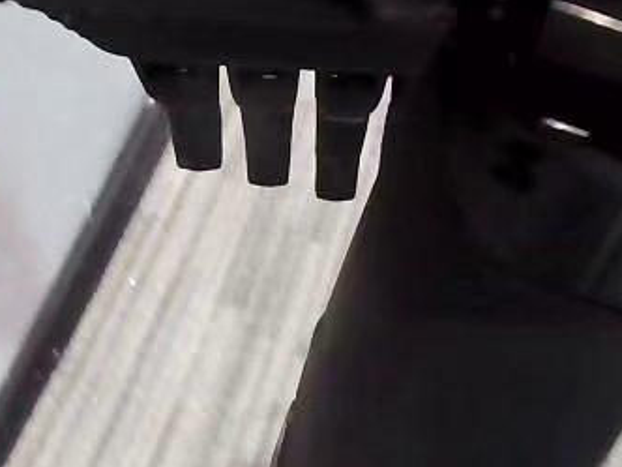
Question: Which one is deeper in the image, the spot at column 379, row 278 or the spot at column 236, row 289? Reply in plain English.
Answer: Of the spot at column 236, row 289 and the spot at column 379, row 278, the more remote from the camera is the spot at column 236, row 289.

Question: Which is closer to the camera if you compare the spot at column 336, row 347 and the spot at column 280, row 229? Reply in plain English.
Answer: Of the spot at column 336, row 347 and the spot at column 280, row 229, nearest the camera position is the spot at column 336, row 347.

Question: I'm wondering how far the spot at column 162, row 417 is from the spot at column 285, row 272. Round it. Reply in plain English.
Answer: From the spot at column 285, row 272 to the spot at column 162, row 417 it is 8 in.

Question: What is the true 3D distance from the spot at column 60, row 209 to the spot at column 336, row 347? Round it. Reply in plain English.
Answer: Between the spot at column 60, row 209 and the spot at column 336, row 347, the distance is 21 in.

Question: Please compute the straight-line distance between the spot at column 236, row 289 and the spot at column 280, row 229. Round it. Reply in plain English.
Answer: Measured in 3D, the distance from the spot at column 236, row 289 to the spot at column 280, row 229 is 4 in.

Question: Is the separation between the spot at column 162, row 417 and the camera under 10 in?
Answer: no

